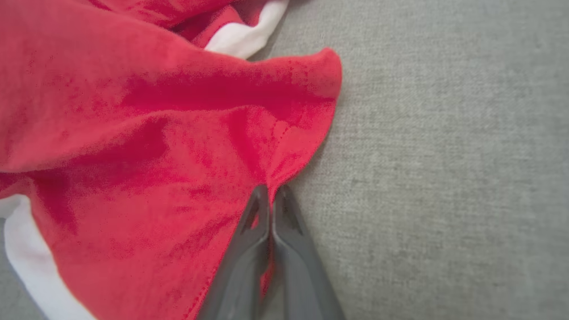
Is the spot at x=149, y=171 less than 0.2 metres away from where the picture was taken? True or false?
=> True.
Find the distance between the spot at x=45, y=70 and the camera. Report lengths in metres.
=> 0.119 metres.
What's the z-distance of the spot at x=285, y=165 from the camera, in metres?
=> 0.108 metres.
